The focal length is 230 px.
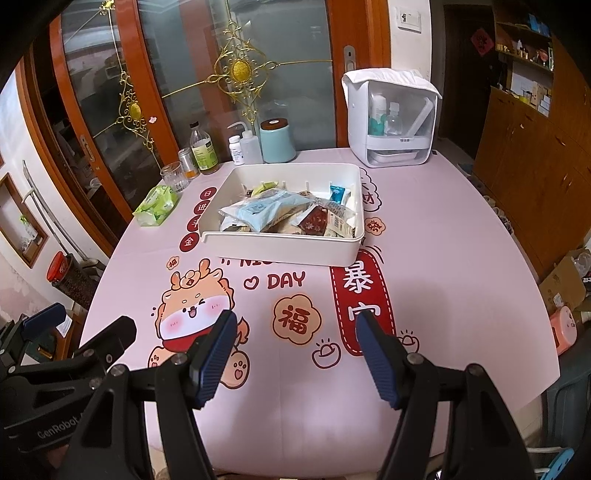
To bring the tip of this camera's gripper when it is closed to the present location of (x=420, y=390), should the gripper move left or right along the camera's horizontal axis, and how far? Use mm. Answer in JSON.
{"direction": "right", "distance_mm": 36}

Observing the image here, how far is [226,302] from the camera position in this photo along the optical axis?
39.1 centimetres

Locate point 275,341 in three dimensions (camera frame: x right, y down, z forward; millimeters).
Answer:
(-33, 137, 337)

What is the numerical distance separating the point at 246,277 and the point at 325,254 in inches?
6.07

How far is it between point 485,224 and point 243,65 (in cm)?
83.7

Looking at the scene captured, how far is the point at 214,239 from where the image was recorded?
0.399m

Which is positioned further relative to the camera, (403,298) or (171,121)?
(171,121)

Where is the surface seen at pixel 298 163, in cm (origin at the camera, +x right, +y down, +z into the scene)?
(0.6, -21.4, 50.4)

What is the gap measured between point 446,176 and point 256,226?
2.014ft

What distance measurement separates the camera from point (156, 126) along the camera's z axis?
608 mm

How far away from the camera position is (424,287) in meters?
0.360

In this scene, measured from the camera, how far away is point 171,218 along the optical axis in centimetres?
58.1

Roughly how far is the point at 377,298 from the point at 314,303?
4.29 inches

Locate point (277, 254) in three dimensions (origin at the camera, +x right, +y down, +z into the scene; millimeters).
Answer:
(-34, 1, 409)

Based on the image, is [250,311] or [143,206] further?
[143,206]

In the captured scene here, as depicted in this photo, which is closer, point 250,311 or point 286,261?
point 250,311

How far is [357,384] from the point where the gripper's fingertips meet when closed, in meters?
0.230

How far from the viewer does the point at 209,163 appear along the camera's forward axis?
67.8 centimetres

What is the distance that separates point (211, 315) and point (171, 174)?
52.4 centimetres

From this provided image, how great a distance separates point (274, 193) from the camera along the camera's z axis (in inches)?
17.84

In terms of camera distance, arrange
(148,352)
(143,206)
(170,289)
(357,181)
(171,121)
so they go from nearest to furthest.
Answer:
1. (148,352)
2. (170,289)
3. (357,181)
4. (143,206)
5. (171,121)

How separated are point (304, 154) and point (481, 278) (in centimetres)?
63.4

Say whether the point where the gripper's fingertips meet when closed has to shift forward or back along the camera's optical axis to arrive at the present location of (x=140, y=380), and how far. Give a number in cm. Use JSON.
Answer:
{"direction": "back", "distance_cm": 7.1}

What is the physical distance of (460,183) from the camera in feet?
1.793

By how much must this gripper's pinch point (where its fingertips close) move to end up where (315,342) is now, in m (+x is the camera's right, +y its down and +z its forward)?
(0.028, 0.100, 0.199)

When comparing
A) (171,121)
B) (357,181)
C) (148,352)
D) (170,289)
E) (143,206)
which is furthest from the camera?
(171,121)

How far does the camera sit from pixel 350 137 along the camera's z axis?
638mm
